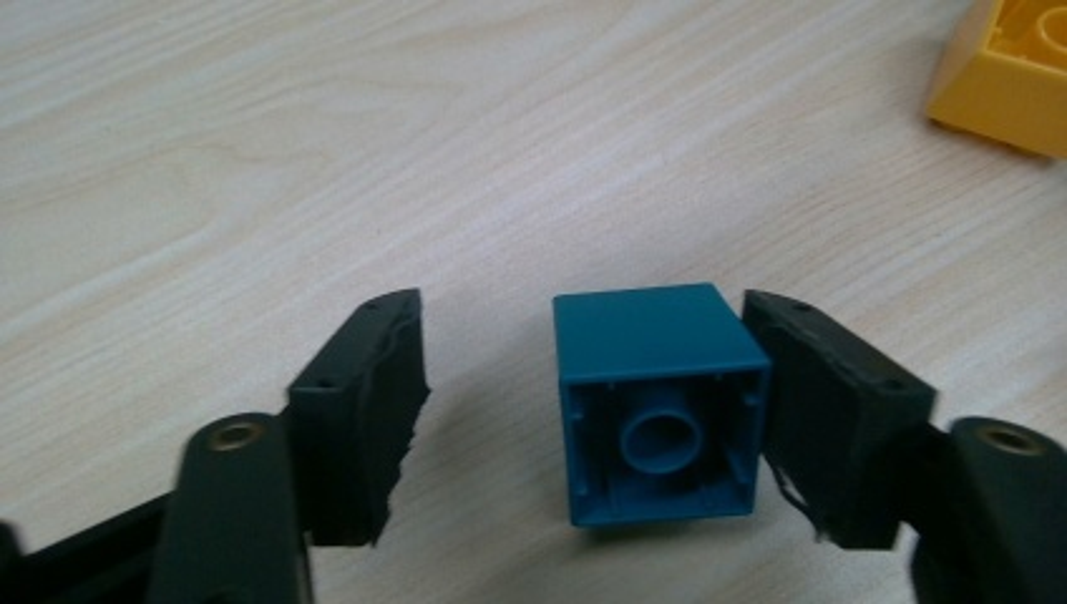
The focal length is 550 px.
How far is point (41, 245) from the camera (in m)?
0.137
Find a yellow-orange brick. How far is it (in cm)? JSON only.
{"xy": [1007, 69], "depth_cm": 10.9}
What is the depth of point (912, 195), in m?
0.123
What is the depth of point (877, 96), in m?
0.133
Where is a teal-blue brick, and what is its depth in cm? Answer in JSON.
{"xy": [655, 391], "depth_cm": 7.7}
